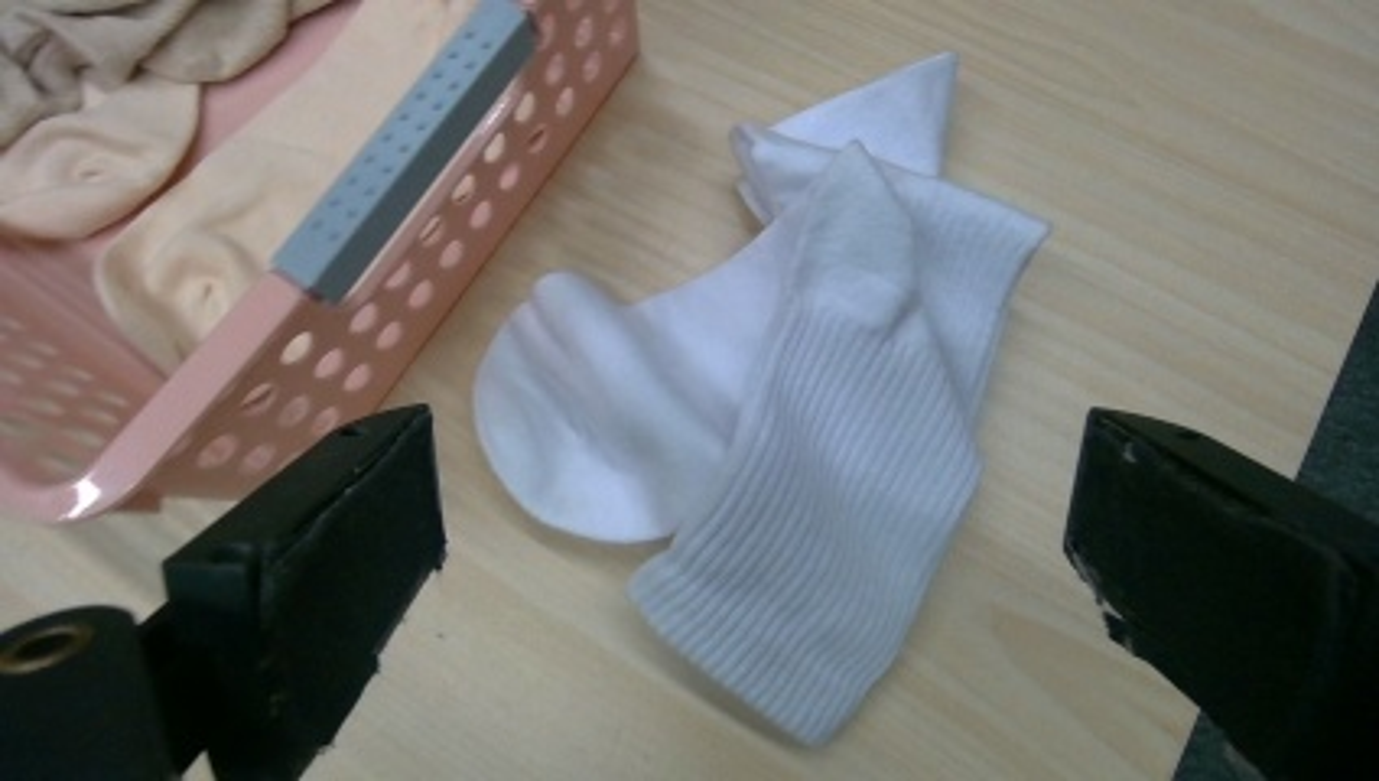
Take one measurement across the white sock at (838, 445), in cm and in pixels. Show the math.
Physical span ≈ 13.8 cm
Endpoints: (738, 694), (938, 200)
Span in pixels = √((938 − 738)² + (694 − 200)²) = 533 px
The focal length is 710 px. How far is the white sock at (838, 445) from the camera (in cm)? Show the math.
Distance = focal length × physical span ÷ span in pixels = 710 × 13.8 ÷ 533 = 18.4 cm
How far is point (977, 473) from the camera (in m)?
0.192
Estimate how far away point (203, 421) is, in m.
0.140
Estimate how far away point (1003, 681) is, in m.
0.194
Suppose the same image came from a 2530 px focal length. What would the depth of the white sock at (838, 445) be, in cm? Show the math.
Distance = focal length × physical span ÷ span in pixels = 2530 × 13.8 ÷ 533 = 65.5 cm
